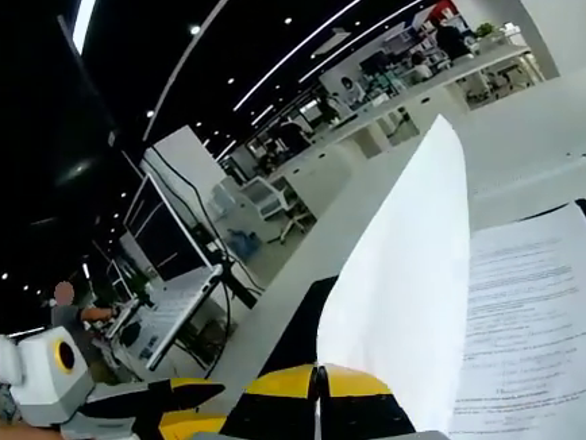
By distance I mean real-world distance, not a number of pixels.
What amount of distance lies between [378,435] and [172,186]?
4798 millimetres

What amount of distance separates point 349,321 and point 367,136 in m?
3.341

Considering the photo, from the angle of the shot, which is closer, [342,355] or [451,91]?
[342,355]

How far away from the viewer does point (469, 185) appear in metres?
0.453

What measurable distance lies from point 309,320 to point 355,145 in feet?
8.798

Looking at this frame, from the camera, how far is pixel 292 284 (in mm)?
609

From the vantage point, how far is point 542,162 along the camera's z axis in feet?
1.096

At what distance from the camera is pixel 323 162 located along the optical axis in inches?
106.91

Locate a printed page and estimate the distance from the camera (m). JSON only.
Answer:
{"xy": [543, 331], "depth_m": 0.154}

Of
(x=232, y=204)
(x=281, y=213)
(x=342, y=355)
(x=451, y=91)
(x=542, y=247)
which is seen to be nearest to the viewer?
(x=342, y=355)

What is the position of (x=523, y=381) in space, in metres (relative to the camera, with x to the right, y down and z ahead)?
(0.173, 0.119, 0.136)

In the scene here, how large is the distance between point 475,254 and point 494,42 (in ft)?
14.945

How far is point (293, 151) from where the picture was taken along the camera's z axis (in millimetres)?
5020

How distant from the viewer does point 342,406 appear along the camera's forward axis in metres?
0.074

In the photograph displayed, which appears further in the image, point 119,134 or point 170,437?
point 119,134

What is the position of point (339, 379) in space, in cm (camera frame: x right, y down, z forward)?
(1.6, 5.8, 9.1)

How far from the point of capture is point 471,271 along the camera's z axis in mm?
272

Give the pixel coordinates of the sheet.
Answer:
(409, 277)

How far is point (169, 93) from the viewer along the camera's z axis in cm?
351.0
